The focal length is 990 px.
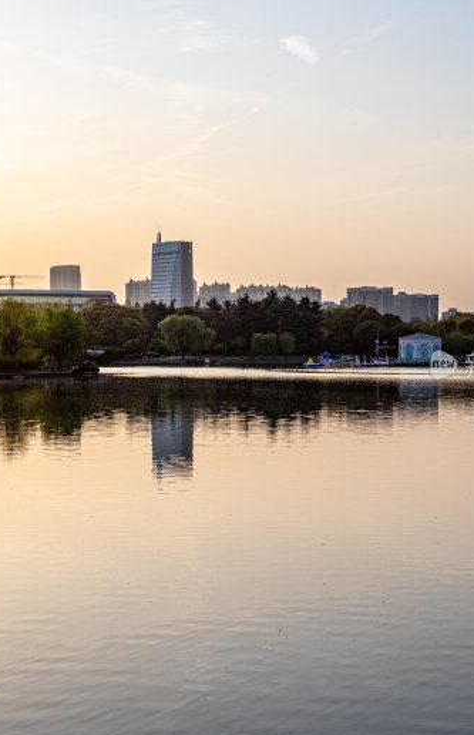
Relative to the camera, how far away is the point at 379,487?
25.0 m

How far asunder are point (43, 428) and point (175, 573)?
28341mm

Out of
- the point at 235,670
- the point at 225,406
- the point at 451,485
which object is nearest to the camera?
the point at 235,670

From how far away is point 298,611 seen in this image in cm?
1359

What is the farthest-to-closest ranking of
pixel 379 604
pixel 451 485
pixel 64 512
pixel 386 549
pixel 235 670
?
pixel 451 485 → pixel 64 512 → pixel 386 549 → pixel 379 604 → pixel 235 670

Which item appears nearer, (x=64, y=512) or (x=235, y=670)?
(x=235, y=670)

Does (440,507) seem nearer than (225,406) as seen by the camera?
Yes

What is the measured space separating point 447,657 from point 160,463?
19.3 metres

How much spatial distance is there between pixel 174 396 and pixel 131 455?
120ft

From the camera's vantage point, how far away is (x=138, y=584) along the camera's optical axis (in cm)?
1521

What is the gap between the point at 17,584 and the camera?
50.3 ft

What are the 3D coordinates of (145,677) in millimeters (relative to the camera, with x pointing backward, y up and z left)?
(-10955, -3420, 1002)

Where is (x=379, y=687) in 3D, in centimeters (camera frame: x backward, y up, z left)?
(-1050, -342, -152)

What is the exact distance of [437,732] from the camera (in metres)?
9.24

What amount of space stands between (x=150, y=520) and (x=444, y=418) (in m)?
32.5

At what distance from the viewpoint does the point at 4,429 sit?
139ft

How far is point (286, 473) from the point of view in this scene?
1092 inches

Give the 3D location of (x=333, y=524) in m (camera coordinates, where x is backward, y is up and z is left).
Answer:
(-19.88, -3.19, -1.96)

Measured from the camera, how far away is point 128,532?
1932cm

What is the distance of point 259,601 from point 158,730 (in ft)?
15.9

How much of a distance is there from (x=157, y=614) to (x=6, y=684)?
10.2 ft

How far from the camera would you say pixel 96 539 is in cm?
1871

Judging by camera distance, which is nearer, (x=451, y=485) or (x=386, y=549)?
(x=386, y=549)
